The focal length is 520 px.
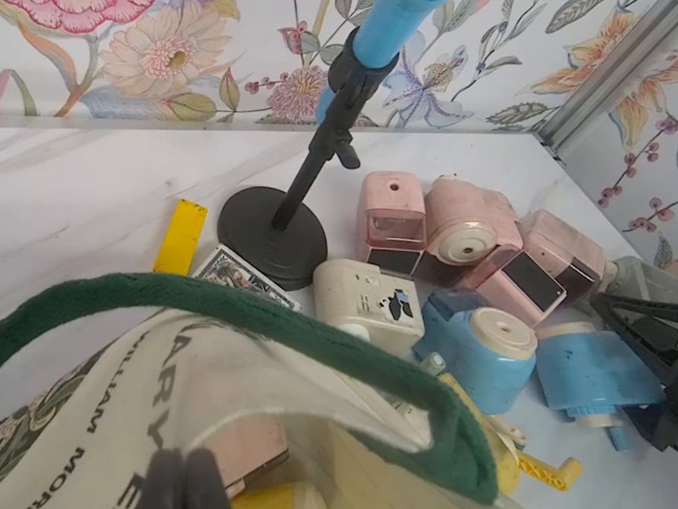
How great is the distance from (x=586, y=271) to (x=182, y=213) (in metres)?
0.415

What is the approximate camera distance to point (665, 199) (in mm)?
845

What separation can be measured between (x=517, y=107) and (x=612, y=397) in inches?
17.84

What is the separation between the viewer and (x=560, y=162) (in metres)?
0.942

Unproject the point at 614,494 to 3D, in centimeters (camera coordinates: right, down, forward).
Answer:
(21.2, 18.1, 53.8)

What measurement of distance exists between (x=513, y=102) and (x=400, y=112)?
0.193 meters

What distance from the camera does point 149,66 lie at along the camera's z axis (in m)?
0.501

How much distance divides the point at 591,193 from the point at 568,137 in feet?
0.284

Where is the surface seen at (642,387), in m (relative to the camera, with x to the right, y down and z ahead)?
(0.233, 0.097, 0.528)

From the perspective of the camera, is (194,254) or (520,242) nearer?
(194,254)

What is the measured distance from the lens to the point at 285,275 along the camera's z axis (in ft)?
1.575

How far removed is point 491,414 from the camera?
1.613ft

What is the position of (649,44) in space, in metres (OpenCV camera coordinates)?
(0.398, -0.271, 0.821)

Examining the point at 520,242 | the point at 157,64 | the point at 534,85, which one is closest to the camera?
the point at 157,64

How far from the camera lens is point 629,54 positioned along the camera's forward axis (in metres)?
0.835

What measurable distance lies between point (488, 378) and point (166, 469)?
406mm

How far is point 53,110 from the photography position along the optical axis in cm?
48.4

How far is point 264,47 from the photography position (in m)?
0.553

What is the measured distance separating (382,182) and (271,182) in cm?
11.7

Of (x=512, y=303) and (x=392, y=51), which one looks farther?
(x=512, y=303)

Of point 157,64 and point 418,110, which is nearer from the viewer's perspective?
point 157,64

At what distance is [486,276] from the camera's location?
0.530 metres

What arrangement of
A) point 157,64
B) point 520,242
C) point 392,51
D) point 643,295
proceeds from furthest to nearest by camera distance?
1. point 643,295
2. point 520,242
3. point 157,64
4. point 392,51
